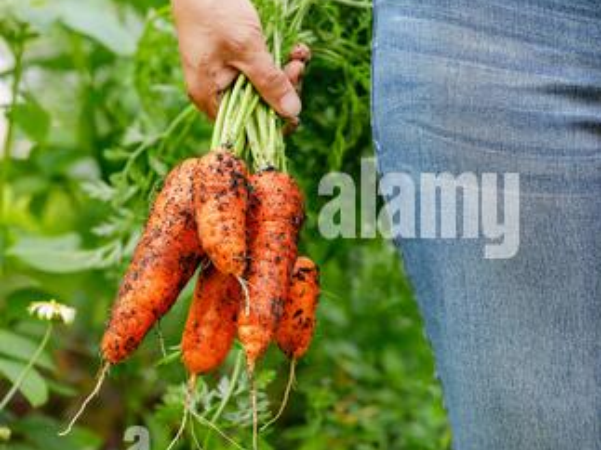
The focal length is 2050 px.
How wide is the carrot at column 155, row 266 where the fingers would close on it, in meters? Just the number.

0.04

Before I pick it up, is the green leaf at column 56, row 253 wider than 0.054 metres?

No.

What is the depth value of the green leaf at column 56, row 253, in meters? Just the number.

1.96

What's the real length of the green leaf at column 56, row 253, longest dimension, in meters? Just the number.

0.09

